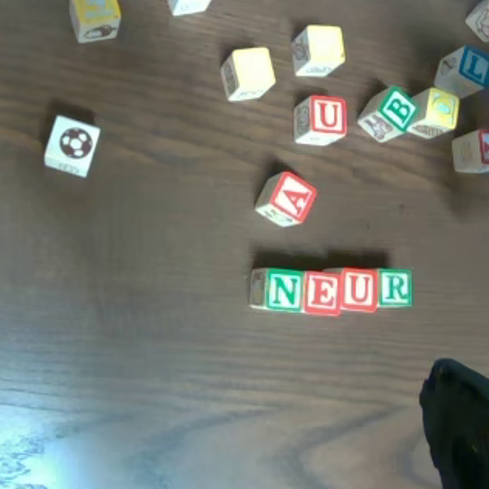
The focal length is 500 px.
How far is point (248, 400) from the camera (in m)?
0.372
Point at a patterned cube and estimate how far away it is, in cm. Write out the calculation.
Position in the image: (322, 110)
Endpoints: (294, 120), (345, 120)
Size in the image = 345 - 294 = 51 px
Real size ~ 3.9 cm
Distance = focal length * real size / size in the image = 500 * 3.9 / 51 = 38.2 cm
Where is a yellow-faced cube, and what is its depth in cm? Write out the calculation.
Position in the image: (95, 10)
Endpoints: (70, 15), (119, 7)
Size in the image = sqrt((119 - 70)**2 + (15 - 7)**2) = 50 px
Real size ~ 3.5 cm
Distance = focal length * real size / size in the image = 500 * 3.5 / 50 = 35.0 cm
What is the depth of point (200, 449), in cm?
35.8
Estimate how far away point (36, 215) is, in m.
0.353
